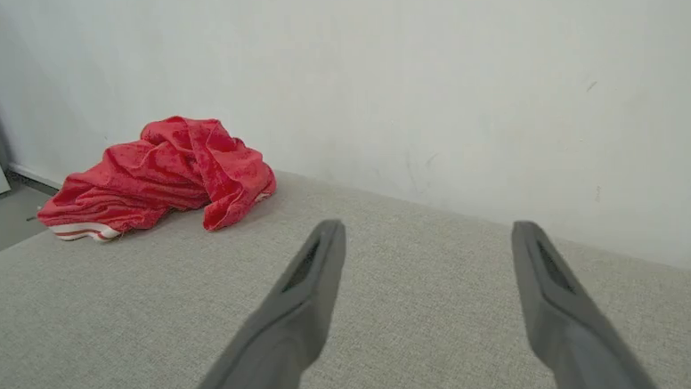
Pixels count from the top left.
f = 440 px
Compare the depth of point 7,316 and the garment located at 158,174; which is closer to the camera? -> Point 7,316.
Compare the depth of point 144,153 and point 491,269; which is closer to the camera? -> Point 491,269.
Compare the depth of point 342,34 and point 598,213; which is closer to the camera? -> Point 598,213.
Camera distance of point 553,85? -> 462 mm.
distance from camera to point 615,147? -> 448 mm.
